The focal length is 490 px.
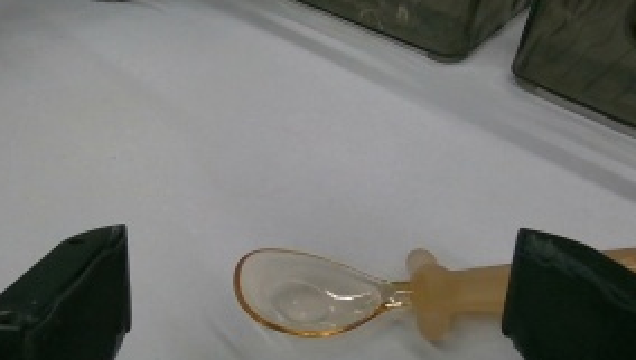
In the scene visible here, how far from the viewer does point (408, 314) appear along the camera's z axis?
0.463 ft

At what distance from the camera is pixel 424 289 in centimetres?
13.8

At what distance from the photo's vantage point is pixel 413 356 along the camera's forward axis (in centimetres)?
13.2

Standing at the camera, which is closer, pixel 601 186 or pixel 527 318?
pixel 527 318

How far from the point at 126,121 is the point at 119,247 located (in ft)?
0.456

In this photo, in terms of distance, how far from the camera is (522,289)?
0.090 m

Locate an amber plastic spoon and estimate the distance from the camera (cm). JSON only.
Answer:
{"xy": [321, 291], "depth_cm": 14.6}

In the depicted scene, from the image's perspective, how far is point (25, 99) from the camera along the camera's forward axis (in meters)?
0.224

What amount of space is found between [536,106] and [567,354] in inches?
5.71

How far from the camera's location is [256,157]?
18.9 centimetres

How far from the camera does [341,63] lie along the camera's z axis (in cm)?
22.9

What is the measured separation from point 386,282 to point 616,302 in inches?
3.16

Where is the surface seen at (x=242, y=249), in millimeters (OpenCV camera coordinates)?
(-25, 23, 158)

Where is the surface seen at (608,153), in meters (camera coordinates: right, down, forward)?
(0.103, -0.009, 0.185)

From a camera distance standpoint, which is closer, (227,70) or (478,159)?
(478,159)

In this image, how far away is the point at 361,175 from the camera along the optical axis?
0.180 metres

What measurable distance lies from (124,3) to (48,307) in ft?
0.876

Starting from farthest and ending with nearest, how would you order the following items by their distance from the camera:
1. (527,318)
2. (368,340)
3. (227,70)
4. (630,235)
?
(227,70), (630,235), (368,340), (527,318)
